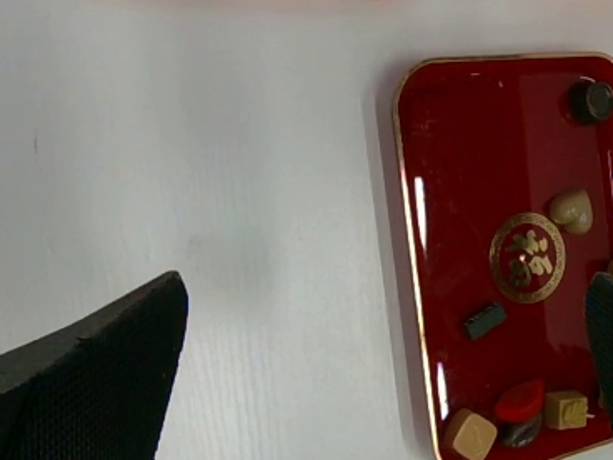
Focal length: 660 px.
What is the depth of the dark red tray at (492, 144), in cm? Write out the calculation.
True span ≈ 24.0 cm
Edges: (507, 56), (555, 459)
Span in the image = √((555 - 507)² + (459 - 56)²) = 406 px
Depth = focal length · true span / span in the image = 660 · 24.0 / 406 = 39.0 cm
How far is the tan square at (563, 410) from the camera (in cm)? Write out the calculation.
True span ≈ 2.7 cm
Edges: (545, 410), (587, 410)
Span in the image = 587 - 545 = 42 px
Depth = focal length · true span / span in the image = 660 · 2.7 / 42 = 42.4 cm
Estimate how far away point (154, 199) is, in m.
0.317
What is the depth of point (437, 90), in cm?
37.6
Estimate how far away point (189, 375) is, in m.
0.322
